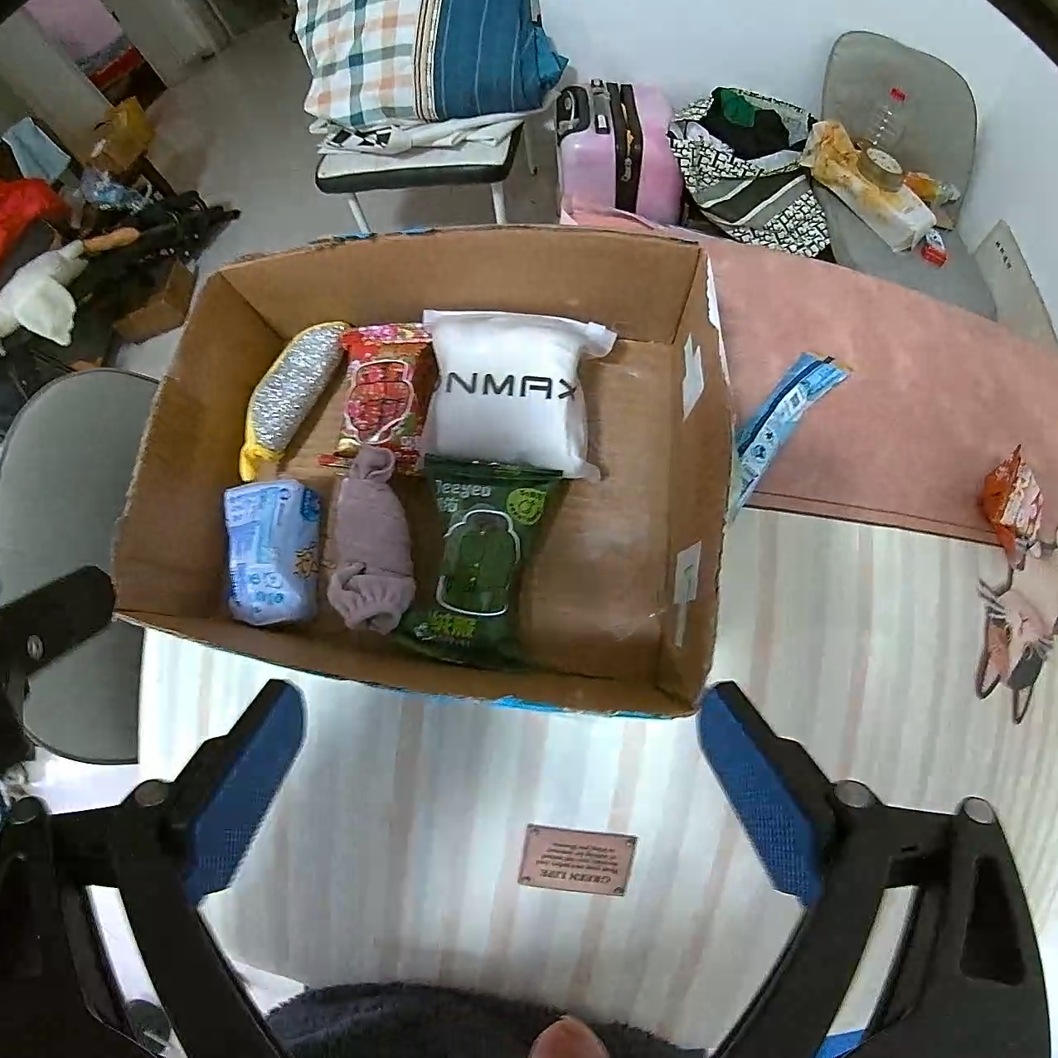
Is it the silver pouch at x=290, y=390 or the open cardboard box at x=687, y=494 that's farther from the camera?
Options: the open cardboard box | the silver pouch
the silver pouch

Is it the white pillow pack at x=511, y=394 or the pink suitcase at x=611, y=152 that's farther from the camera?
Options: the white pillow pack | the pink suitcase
the pink suitcase

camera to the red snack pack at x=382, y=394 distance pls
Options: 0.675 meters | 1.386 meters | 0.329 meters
0.329 meters

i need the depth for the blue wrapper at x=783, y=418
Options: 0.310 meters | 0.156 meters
0.310 meters

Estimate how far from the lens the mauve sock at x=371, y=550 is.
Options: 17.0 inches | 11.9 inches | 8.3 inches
11.9 inches

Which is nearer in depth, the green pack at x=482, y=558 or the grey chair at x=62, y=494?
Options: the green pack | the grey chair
the green pack

